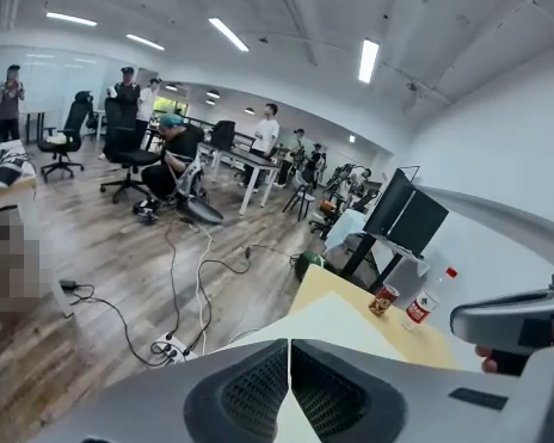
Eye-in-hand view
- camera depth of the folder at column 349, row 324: 0.29 m
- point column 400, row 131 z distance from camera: 3.50 m
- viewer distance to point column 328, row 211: 2.89 m
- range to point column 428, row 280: 1.33 m
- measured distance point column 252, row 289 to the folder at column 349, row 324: 1.14 m
